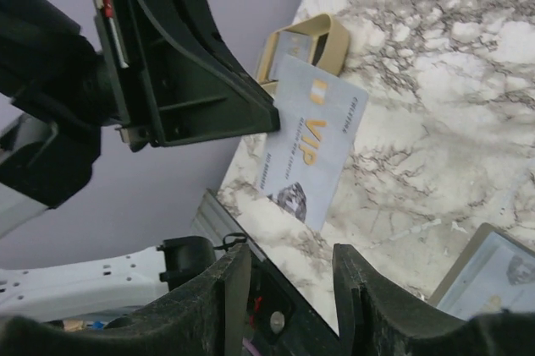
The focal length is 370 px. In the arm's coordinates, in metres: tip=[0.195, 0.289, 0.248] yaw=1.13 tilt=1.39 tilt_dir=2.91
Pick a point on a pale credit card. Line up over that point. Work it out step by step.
Pale credit card: pixel (320, 103)
Spot straight below the gripper: (506, 303)
Error right in the picture ≈ 0.005 m (measured in the arm's xy plane; from this camera angle, the point appears left of the landing spot)
Error up in the picture ≈ 0.078 m
Picture right, in the arm's axes = (cos(yaw), sin(yaw)) = (cos(1.13), sin(1.13)) = (0.427, 0.904)
Picture up, in the arm's axes = (-sin(yaw), cos(yaw)) = (-0.904, 0.427)
Move = error right × picture right + error up × picture up = 0.005 × (0.427, 0.904) + 0.078 × (-0.904, 0.427) = (-0.068, 0.038) m
Goal = tip + move = (0.195, 0.289) + (-0.068, 0.038) = (0.127, 0.327) m
Length of the move = √((-0.068)² + 0.038²) = 0.078 m
Already lined up (within 0.02 m)? 0.078 ≥ 0.02, so no
